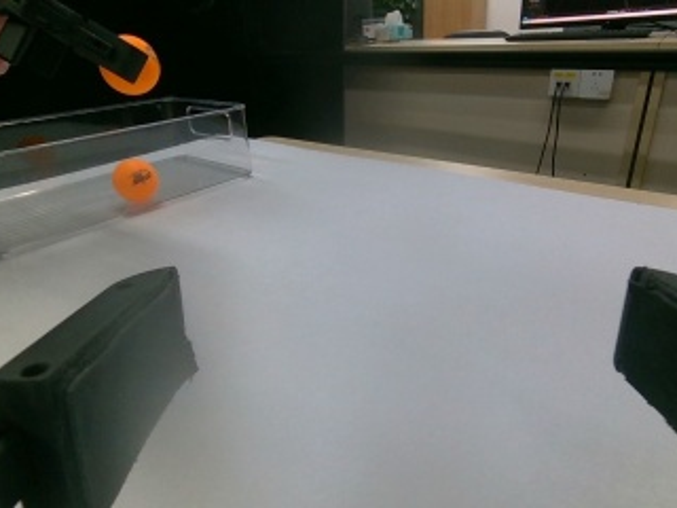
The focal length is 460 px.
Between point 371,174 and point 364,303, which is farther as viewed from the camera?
point 371,174

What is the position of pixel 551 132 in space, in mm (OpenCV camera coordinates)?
(667, -381, 1411)

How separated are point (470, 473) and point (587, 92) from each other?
1.415 m

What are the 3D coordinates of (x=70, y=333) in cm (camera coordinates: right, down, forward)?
(-3.9, 1.2, 6.9)

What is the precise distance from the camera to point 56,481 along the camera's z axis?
6.2 centimetres

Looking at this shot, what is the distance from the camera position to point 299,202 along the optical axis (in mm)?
433

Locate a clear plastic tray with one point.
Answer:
(89, 159)

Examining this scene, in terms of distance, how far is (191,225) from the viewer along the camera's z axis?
39.9 centimetres

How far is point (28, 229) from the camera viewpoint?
0.363m

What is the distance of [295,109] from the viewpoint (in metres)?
1.286

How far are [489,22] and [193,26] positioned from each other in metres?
1.459

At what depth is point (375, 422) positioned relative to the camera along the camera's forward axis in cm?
19.0

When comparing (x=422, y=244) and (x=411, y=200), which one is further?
(x=411, y=200)

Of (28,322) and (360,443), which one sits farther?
(28,322)

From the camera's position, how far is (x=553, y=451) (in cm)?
16.9

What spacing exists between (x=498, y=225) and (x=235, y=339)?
0.221 meters

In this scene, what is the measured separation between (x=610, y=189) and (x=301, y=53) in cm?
99.4

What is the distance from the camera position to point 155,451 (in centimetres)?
18.5
